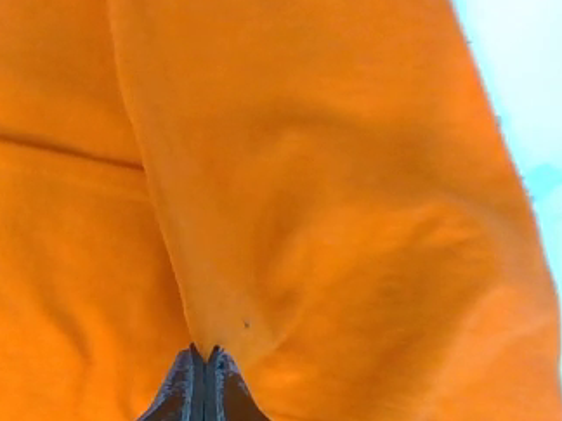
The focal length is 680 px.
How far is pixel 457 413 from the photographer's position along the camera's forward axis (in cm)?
22.4

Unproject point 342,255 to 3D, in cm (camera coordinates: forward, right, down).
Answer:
(20.0, 1.8, 1.3)

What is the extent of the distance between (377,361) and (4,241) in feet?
0.370

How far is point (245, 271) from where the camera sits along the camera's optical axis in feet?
0.643

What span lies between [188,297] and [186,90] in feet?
0.188

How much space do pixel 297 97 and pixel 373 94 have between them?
23mm

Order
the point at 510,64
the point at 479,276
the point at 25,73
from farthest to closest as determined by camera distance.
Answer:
the point at 510,64
the point at 479,276
the point at 25,73

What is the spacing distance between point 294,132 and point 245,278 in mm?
44

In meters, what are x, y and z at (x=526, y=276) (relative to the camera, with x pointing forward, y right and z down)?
(0.215, 0.075, 0.021)

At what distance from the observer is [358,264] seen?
0.201 meters

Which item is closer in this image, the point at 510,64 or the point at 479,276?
the point at 479,276

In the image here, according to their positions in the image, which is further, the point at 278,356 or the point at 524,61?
the point at 524,61

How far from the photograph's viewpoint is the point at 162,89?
187 mm

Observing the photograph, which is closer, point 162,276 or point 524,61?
point 162,276

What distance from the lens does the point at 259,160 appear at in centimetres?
19.5

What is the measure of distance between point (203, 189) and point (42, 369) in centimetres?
7.1

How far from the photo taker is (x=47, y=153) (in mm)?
182

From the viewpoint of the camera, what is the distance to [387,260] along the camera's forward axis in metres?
0.201

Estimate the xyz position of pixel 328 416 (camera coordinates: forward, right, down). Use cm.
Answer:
(20.3, 1.4, 6.2)

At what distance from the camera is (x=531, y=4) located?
22.3 centimetres

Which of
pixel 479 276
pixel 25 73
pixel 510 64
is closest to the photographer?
pixel 25 73

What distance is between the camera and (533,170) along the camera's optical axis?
235 millimetres
